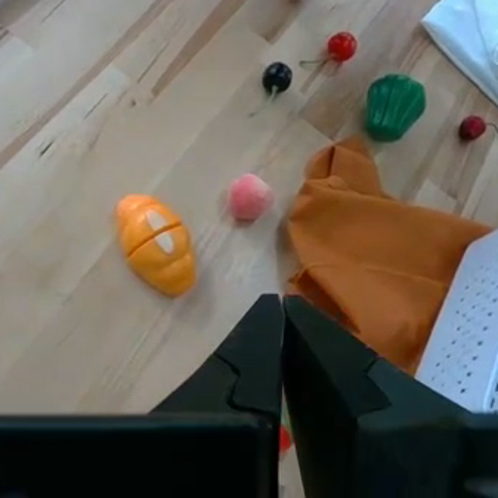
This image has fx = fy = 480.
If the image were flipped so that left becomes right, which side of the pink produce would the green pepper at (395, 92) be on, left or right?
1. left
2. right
1.
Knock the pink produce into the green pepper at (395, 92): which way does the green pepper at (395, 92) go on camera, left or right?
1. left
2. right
2.
